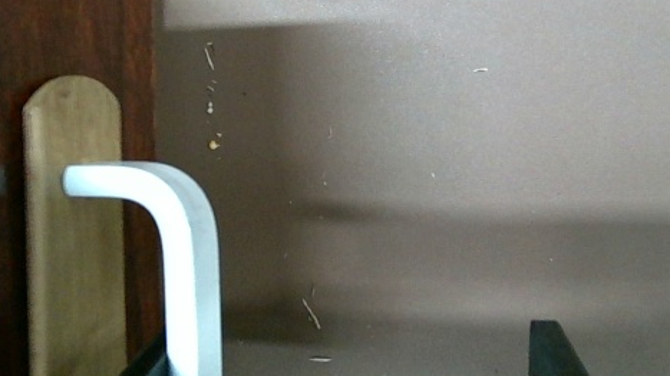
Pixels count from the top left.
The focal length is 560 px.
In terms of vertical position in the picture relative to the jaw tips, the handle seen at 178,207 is further up.
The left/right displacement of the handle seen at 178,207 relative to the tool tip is 4.0 cm left.
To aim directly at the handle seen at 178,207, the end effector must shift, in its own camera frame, up.
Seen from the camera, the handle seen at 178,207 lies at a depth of 12.5 cm.
